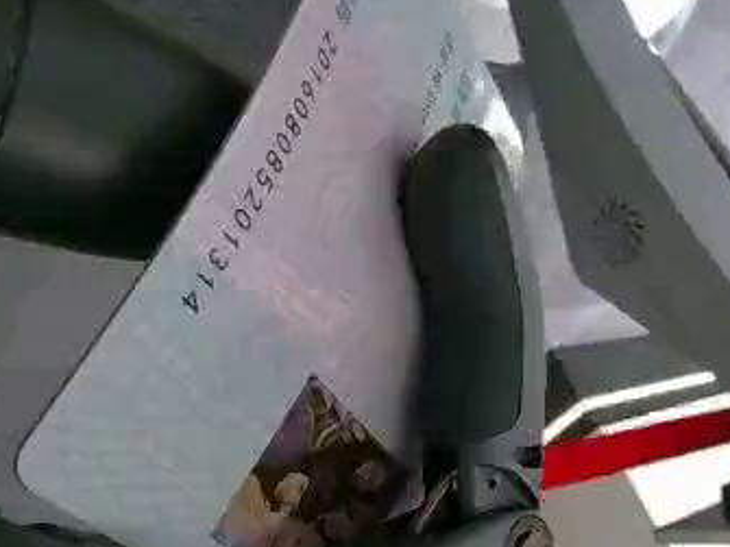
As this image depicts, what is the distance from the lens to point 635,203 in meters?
1.31

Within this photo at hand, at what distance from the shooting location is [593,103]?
1.36m

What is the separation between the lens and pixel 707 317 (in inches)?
48.24

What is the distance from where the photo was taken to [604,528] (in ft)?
10.24

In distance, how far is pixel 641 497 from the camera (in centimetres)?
302.6

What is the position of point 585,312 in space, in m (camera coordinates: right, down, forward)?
(0.739, 0.133, 3.103)

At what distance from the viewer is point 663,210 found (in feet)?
4.18

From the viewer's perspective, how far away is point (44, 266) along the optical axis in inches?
70.01

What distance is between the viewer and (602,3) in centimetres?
149.3

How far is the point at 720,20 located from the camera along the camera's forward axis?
2021mm
